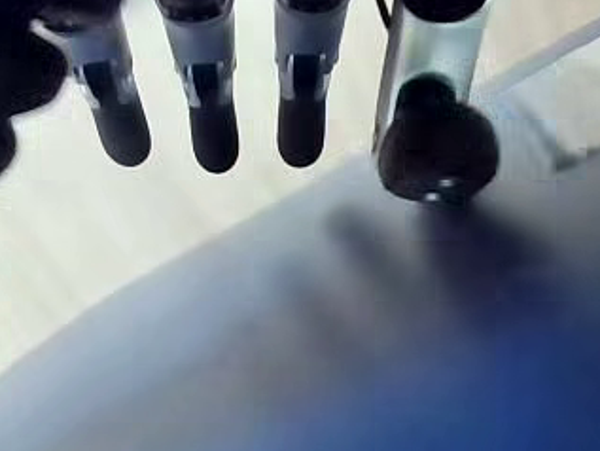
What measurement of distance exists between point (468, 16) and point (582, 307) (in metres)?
0.064

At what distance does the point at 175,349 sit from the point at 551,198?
2.65 inches

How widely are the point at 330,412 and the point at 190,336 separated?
0.173ft

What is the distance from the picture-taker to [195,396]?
7.7 cm

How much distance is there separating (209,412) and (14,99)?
0.043 m

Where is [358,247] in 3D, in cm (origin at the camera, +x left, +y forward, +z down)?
(-1.1, 11.6, 0.5)

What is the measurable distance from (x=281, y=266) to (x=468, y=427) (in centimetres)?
8.3

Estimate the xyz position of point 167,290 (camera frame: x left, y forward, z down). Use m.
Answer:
(0.048, 0.200, 0.023)

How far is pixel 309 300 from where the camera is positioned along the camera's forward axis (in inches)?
3.73

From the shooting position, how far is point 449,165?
0.354 feet

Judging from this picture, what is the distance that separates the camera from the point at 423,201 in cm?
11.0

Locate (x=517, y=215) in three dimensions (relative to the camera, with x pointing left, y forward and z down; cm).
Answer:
(-2.9, 8.1, -0.1)

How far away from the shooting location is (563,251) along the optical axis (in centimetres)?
6.8

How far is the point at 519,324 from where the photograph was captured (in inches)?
2.11

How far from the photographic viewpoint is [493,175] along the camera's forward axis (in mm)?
111

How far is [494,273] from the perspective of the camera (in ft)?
0.225

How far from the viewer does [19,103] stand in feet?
0.166

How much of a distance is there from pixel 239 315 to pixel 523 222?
4.6cm
